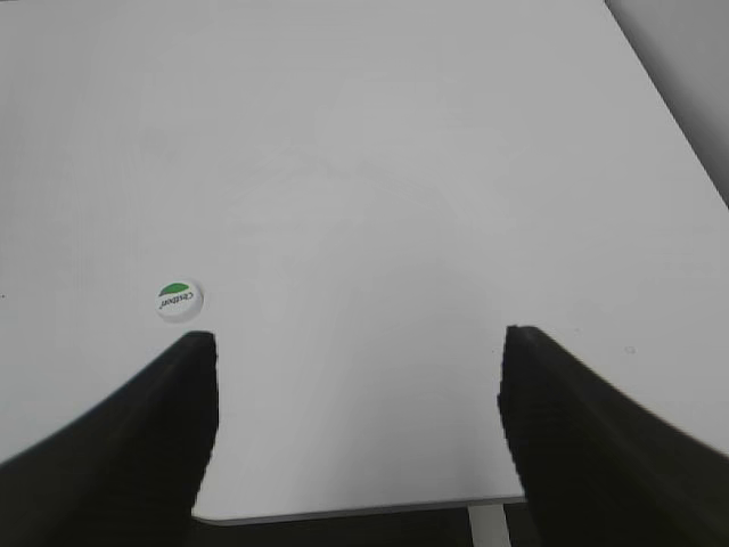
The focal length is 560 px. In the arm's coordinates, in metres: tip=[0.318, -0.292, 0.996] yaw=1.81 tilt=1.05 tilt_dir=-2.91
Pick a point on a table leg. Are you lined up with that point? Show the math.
Table leg: at (490, 528)
Going straight down, the gripper lands at: (348, 544)
Error right in the image ≈ 0.085 m
Error up in the image ≈ 0.011 m
Image right, in the arm's axes = (cos(yaw), sin(yaw)) = (cos(1.81), sin(1.81)) = (-0.237, 0.972)
Image up, in the arm's axes = (-sin(yaw), cos(yaw)) = (-0.972, -0.237)
Move = error right × image right + error up × image up = 0.085 × (-0.237, 0.972) + 0.011 × (-0.972, -0.237) = (-0.031, 0.080) m
New position = tip + move = (0.318, -0.292) + (-0.031, 0.080) = (0.287, -0.212) m
Length of the move = √((-0.031)² + 0.080²) = 0.086 m
Lined up (within 0.02 m)? 0.086 ≥ 0.02, so no
